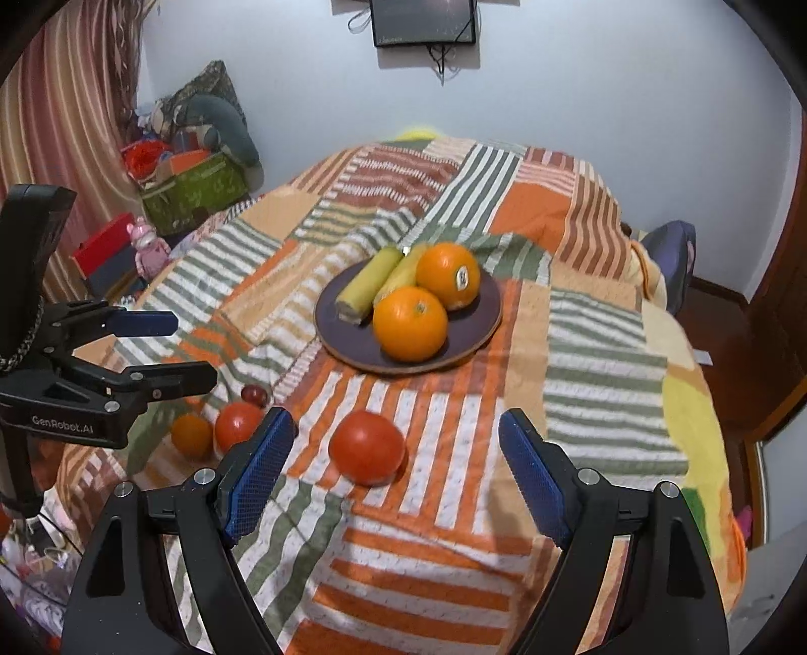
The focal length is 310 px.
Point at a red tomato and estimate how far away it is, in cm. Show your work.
Pixel: (368, 449)
Endpoints: (334, 430), (399, 466)
Apparent size = sqrt((399 - 334)^2 + (466 - 430)^2) = 74 px
Real size ≈ 4.6 cm
Distance from the camera = focal length * real size / apparent size = 310 * 4.6 / 74 = 19.3 cm
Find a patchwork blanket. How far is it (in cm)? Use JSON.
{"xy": [438, 560], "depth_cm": 14.6}
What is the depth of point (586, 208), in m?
0.447
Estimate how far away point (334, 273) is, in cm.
36.5
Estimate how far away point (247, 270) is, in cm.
41.4
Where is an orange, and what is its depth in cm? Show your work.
Pixel: (410, 321)
Endpoints: (389, 293), (431, 356)
Apparent size = sqrt((431 - 389)^2 + (356 - 293)^2) = 76 px
Real size ≈ 6.2 cm
Distance from the camera = focal length * real size / apparent size = 310 * 6.2 / 76 = 25.3 cm
